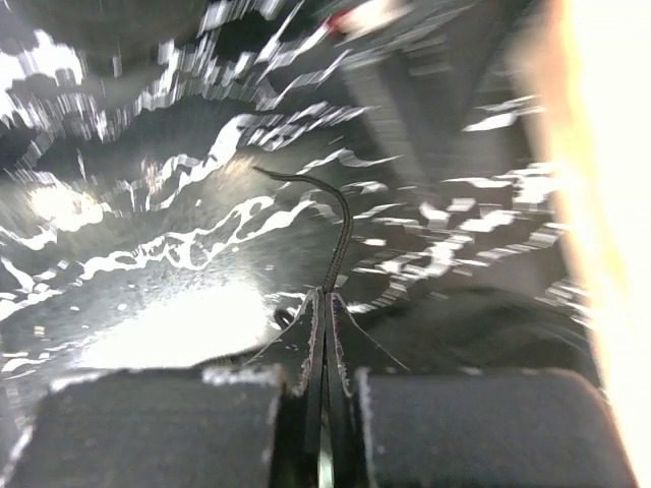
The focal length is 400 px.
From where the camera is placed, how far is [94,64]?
26.0 cm

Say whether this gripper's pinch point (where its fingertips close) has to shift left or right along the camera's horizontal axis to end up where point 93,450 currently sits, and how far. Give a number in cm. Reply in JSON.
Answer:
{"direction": "left", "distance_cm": 1.6}

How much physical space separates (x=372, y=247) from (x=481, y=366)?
0.108m

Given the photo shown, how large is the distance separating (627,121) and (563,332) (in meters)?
0.179

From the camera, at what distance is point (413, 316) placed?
26.5 centimetres

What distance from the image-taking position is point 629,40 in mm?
296

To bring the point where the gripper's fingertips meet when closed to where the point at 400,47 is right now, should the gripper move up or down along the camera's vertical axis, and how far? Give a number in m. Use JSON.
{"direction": "up", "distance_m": 0.089}

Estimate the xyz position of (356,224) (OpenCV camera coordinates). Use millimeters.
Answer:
(19, -17, 281)

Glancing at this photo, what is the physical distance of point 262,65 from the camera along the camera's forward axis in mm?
272

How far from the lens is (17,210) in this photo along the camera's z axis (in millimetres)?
257

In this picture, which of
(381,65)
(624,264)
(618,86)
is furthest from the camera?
(618,86)

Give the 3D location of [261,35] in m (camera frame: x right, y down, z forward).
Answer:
(-0.046, -0.146, 0.271)

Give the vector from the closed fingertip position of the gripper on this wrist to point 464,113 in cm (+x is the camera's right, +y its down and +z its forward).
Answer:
(5.6, -7.4, 1.0)

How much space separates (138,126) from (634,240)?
0.331 metres

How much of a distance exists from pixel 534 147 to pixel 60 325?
13.98 inches

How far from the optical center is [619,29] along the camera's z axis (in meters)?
0.295

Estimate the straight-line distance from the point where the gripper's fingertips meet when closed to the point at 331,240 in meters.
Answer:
0.132

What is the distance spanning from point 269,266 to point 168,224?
7.3 centimetres

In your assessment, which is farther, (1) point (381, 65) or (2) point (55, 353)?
(2) point (55, 353)

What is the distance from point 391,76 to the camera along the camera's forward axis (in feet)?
0.466

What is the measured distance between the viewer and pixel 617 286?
0.857 ft

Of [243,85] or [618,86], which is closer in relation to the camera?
[243,85]

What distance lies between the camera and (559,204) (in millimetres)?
295

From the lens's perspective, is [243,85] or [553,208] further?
[553,208]

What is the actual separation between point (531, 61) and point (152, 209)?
281 millimetres

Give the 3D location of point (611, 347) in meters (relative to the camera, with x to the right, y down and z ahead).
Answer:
(0.204, 0.072, 0.285)

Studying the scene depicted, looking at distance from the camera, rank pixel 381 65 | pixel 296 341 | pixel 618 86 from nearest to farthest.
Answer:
1. pixel 296 341
2. pixel 381 65
3. pixel 618 86
